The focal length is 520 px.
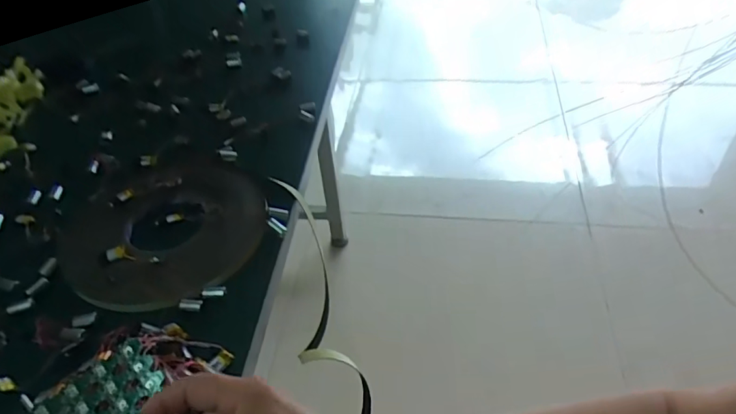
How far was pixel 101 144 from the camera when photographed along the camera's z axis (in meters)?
0.617

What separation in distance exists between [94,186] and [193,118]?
144mm

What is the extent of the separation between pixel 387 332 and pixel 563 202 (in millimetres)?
697

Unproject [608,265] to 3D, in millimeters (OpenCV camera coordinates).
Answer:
(713, 175, 1531)

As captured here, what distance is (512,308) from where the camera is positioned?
1634mm

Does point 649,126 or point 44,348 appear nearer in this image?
point 44,348

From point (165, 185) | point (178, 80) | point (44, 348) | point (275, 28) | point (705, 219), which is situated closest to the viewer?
point (44, 348)

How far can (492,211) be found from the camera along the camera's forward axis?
1482 millimetres

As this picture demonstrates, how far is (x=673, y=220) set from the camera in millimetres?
1458

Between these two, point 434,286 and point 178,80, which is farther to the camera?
point 434,286

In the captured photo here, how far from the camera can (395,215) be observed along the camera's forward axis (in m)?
1.503

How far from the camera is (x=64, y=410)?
336 mm

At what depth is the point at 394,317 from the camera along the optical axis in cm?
168.9

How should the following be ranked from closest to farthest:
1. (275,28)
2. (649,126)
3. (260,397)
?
(260,397)
(275,28)
(649,126)

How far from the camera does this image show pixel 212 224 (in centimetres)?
49.2

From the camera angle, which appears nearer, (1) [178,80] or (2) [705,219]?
(1) [178,80]

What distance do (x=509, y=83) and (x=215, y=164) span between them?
1730 mm

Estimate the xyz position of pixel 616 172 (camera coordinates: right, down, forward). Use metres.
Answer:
(0.722, -0.101, 1.499)

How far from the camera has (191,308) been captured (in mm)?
430

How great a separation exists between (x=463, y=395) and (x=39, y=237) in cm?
154.7

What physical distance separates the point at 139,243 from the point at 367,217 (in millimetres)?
1038

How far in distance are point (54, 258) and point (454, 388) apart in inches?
59.99

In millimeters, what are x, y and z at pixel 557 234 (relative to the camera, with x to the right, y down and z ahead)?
(536, 77, 1460)
